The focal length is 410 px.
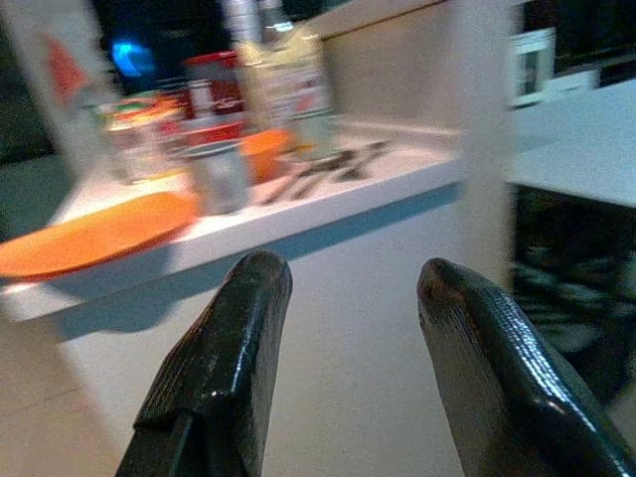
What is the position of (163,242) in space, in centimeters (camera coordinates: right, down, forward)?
(-17.2, 0.5, 43.9)

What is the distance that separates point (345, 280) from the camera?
56.6 centimetres

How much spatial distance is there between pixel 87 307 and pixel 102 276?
0.148ft

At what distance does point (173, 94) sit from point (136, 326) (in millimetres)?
579

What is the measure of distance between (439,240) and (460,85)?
22.0 cm

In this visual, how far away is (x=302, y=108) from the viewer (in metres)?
0.811

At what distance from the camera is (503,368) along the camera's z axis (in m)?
0.062

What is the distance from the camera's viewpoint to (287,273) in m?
0.098

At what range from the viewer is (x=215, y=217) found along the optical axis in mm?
496

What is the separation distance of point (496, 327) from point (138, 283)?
0.435 metres

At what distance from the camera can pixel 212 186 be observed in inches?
18.95

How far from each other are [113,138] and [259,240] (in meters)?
0.483

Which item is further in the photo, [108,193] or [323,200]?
[108,193]

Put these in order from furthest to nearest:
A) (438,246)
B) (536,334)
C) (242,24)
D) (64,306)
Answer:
(242,24), (438,246), (64,306), (536,334)

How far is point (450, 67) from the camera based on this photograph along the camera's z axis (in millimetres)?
535

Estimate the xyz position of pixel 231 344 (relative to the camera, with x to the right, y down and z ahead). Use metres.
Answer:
(-0.014, 0.017, 0.065)

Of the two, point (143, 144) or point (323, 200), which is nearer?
point (323, 200)

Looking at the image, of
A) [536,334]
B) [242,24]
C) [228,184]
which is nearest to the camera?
[536,334]

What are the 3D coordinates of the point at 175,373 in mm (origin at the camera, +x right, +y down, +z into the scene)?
(-23, 21, 63)

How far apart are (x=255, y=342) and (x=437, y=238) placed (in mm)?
573

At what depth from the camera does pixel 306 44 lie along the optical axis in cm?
80.3

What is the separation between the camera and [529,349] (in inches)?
2.49
